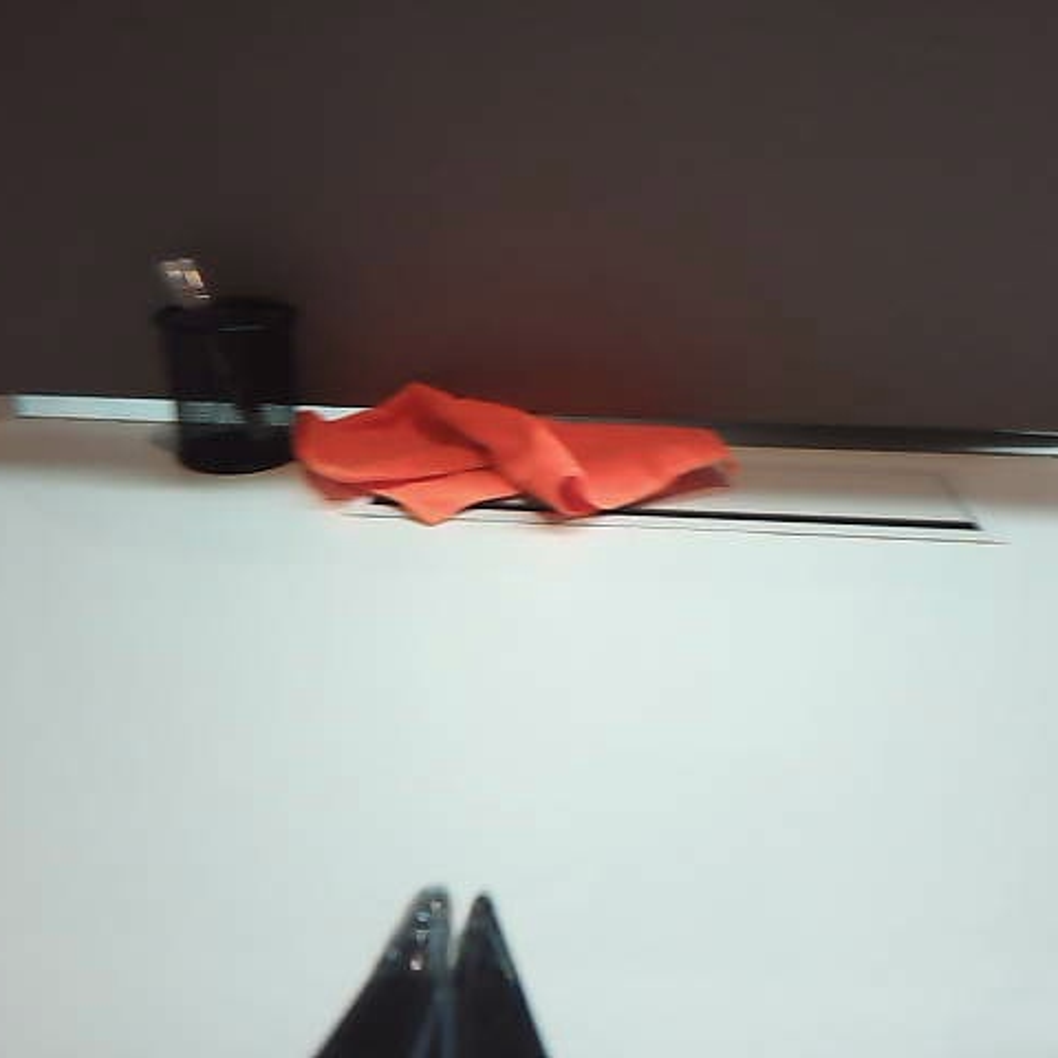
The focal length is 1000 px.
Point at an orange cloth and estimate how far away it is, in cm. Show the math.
Position in the image: (501, 459)
Endpoints: (295, 434), (674, 493)
Size in pixels = √((674 - 295)² + (493 - 434)²) = 384 px
Physical size ≈ 27.5 cm
Distance from the camera = focal length · physical size / size in pixels = 1000 · 27.5 / 384 = 71.6 cm
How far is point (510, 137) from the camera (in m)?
0.67
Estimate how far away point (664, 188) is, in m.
0.67
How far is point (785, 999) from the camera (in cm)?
30.2
